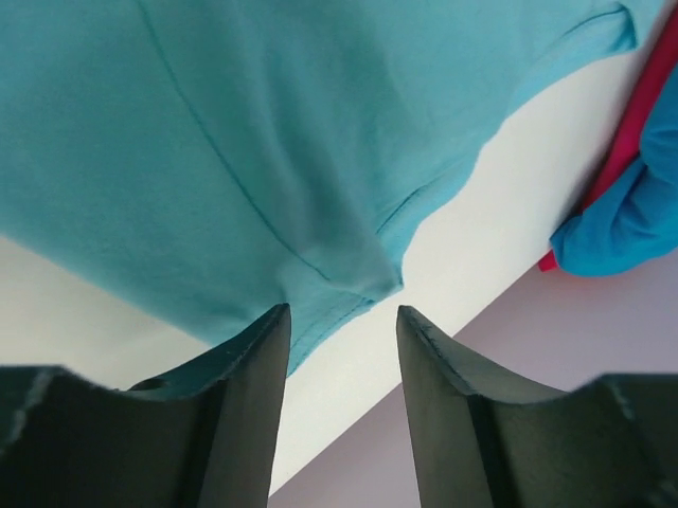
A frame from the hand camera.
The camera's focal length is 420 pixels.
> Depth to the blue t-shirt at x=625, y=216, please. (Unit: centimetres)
25.8 centimetres
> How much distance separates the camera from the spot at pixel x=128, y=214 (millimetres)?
105 millimetres
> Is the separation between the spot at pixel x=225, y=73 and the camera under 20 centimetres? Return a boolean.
true
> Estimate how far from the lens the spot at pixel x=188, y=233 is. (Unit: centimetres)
11.7 centimetres
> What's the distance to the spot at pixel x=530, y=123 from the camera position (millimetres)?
196 millimetres
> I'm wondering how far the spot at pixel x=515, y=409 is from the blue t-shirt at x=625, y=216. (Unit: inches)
10.4 inches
